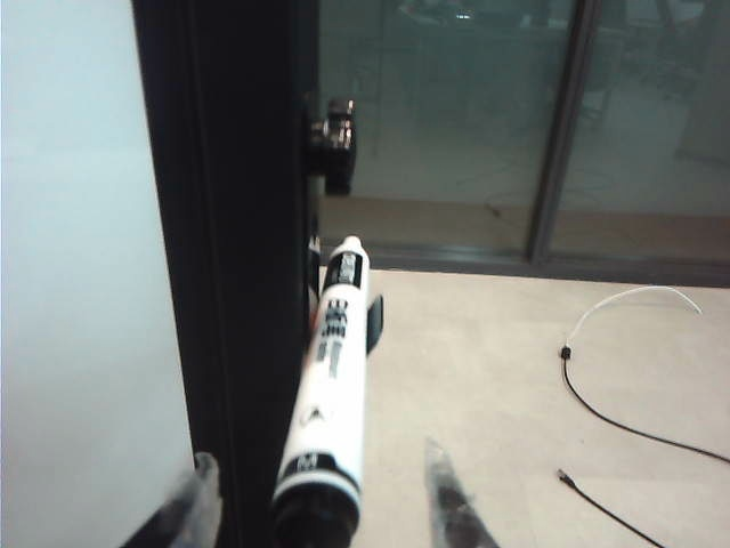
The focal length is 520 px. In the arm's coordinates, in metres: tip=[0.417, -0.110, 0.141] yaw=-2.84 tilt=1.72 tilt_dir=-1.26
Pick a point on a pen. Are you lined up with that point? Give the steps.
Pen: at (329, 400)
Where the gripper would land if lowered straight down: (323, 474)
Gap right in the image ≈ -0.001 m
Gap up in the image ≈ 0.014 m
Image right, in the arm's axes = (cos(yaw), sin(yaw)) = (cos(-2.84), sin(-2.84)) = (-0.955, -0.297)
Image up, in the arm's axes = (-sin(yaw), cos(yaw)) = (0.297, -0.955)
Move = gap right * image right + gap up * image up = -0.001 * (-0.955, -0.297) + 0.014 * (0.297, -0.955) = (0.005, -0.013) m
Target = tip + move = (0.417, -0.110) + (0.005, -0.013) = (0.422, -0.123) m
Length of the move = sqrt(0.005^2 + (-0.013)^2) = 0.014 m
Lined up (within 0.02 m)? 0.014 < 0.02, so yes
